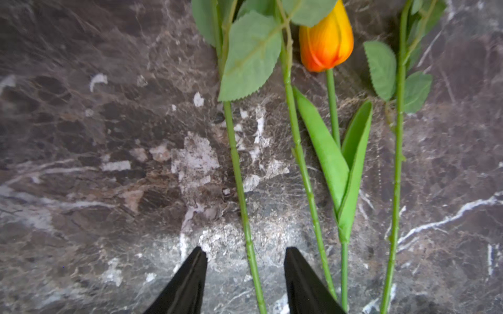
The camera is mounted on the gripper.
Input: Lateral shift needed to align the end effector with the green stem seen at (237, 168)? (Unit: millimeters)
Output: 6 millimeters to the left
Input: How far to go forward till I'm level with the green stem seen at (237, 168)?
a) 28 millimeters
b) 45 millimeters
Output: b
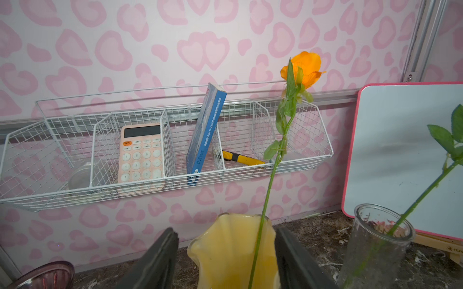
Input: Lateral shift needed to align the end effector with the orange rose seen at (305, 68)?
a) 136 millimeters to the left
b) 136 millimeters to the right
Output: b
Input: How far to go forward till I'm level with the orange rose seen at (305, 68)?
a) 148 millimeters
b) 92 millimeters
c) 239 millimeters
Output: c
